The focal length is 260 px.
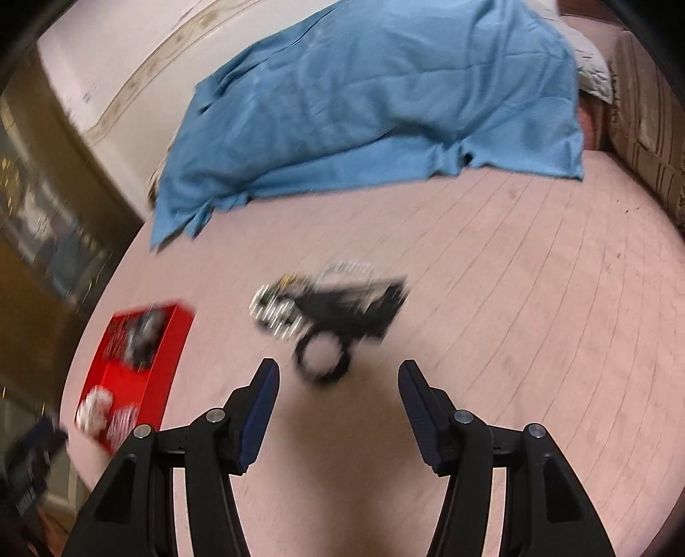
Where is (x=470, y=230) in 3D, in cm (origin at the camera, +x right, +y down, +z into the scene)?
(15.0, -7.4, 26.5)

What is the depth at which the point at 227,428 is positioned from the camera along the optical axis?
0.229 ft

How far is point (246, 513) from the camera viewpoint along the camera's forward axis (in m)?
0.157

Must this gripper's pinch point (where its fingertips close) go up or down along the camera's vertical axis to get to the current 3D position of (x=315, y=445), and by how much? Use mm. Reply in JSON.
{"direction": "down", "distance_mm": 84}

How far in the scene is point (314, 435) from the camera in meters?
0.194

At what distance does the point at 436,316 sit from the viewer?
0.223 meters

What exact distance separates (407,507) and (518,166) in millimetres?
445

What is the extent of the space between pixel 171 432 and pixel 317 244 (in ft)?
0.955

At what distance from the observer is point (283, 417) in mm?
211

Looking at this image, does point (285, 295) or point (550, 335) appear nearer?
point (550, 335)

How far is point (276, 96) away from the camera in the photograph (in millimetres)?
359

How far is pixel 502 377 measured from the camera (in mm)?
170

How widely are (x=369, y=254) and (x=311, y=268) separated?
0.071m

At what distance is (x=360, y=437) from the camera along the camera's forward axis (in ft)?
0.597

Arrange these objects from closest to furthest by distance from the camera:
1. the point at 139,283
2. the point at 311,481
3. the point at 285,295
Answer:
the point at 311,481 → the point at 285,295 → the point at 139,283

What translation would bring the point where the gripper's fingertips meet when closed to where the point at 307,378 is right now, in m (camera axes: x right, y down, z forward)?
(-0.029, 0.038, 0.099)

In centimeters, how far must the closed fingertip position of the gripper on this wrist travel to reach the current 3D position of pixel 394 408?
8.8

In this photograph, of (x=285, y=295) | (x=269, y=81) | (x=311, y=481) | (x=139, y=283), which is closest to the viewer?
(x=311, y=481)

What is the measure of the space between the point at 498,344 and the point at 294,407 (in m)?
0.183

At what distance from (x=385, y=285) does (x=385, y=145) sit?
27.1 cm

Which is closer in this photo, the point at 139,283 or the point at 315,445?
the point at 315,445

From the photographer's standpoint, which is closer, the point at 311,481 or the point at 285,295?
the point at 311,481

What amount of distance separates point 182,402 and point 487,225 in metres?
0.411

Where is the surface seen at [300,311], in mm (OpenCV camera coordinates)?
(-38, 15, 259)

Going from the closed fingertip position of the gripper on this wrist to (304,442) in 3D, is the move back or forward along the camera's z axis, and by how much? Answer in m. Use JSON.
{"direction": "forward", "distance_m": 0.062}

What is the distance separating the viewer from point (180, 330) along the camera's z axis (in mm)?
306

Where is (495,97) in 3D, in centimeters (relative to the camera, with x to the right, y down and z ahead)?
(25.9, -32.6, 28.1)
